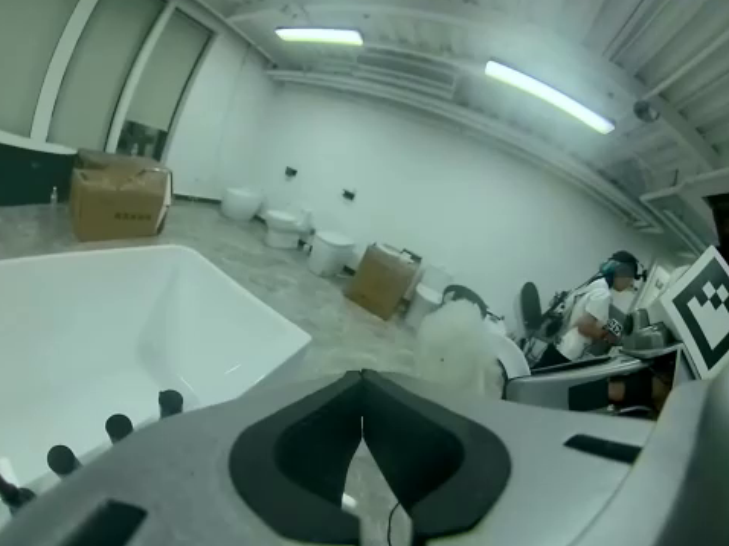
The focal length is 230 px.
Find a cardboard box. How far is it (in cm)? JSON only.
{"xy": [382, 281], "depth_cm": 244.5}
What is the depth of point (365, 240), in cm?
334.6
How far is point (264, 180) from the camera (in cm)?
385.5
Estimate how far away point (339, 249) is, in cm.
287.2
